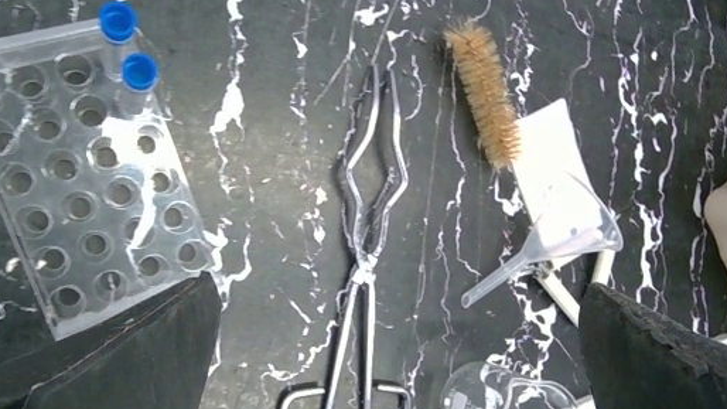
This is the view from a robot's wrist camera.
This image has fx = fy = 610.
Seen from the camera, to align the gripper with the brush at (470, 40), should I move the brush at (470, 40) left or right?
left
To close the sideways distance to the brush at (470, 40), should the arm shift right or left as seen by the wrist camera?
right
